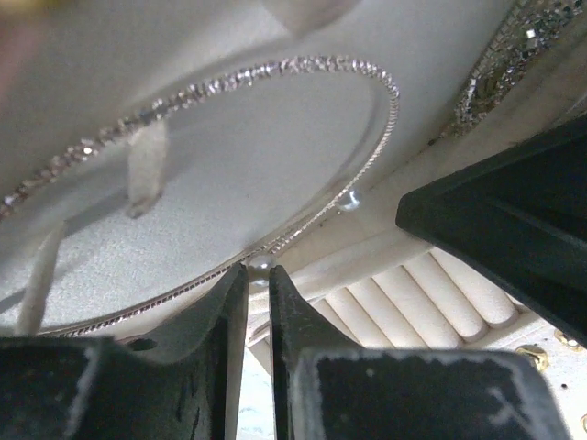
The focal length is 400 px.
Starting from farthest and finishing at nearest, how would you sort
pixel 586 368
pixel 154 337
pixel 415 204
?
pixel 586 368, pixel 415 204, pixel 154 337

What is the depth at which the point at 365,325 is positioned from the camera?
26.4cm

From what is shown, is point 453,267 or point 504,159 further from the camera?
point 453,267

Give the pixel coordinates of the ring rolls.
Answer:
[432, 291]

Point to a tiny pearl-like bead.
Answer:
[259, 262]

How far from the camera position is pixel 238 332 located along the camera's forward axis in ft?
0.37

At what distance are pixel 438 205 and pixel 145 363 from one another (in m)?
0.12

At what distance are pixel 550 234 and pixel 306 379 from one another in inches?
4.26

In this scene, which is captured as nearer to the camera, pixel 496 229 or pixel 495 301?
pixel 496 229

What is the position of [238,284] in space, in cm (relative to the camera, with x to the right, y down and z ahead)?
(-1.7, 2.0, 12.0)

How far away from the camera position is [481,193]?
12.7 centimetres

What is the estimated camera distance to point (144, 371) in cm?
4.1

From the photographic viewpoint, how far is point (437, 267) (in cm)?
26.1

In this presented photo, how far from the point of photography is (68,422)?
0.096ft

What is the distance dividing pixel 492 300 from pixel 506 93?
13.5 centimetres

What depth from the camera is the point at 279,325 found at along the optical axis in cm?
8.8

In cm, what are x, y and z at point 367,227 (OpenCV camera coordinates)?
(3.4, 0.4, 18.4)

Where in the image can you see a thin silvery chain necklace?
[162,105]

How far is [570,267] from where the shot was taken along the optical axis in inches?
4.46

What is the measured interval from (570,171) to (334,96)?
67mm
